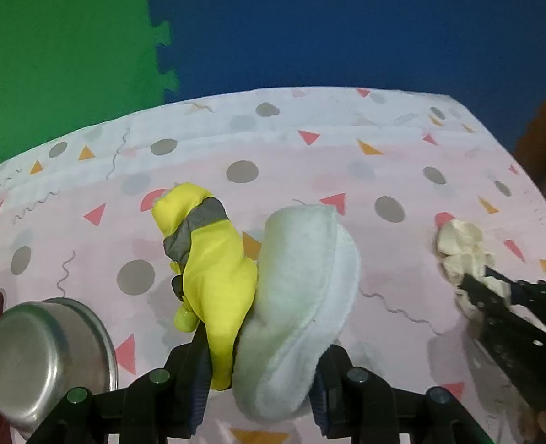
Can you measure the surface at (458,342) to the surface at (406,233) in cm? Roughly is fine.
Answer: ~11 cm.
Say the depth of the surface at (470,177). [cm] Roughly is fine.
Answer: ~31 cm.
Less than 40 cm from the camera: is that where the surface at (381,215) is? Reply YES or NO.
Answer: YES.
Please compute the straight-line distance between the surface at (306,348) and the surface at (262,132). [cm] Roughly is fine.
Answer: ~27 cm.
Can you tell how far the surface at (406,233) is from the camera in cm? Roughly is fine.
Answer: ~24 cm.
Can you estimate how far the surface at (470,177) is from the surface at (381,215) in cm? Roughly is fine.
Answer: ~19 cm.
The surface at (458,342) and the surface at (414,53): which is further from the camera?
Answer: The surface at (414,53).
